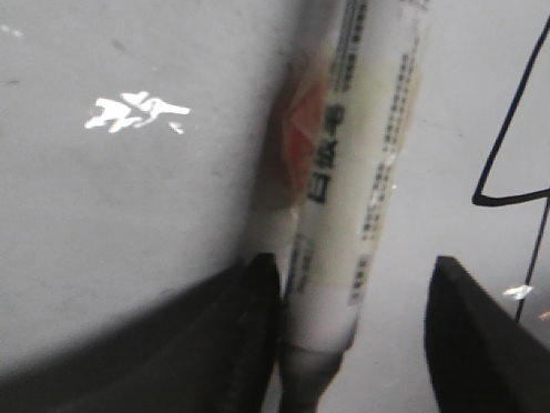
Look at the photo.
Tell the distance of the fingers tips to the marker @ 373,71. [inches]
1.9
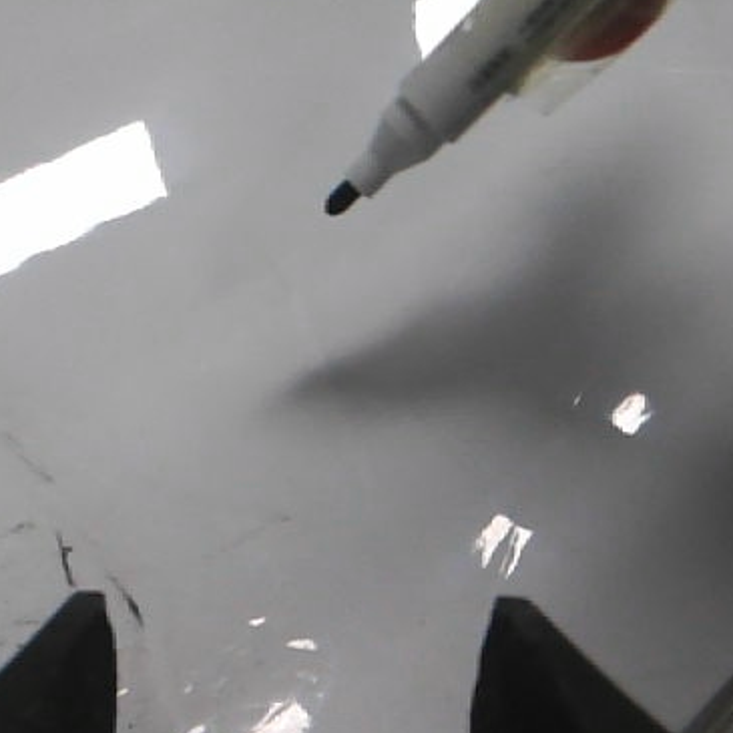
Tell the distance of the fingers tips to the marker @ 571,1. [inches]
5.1
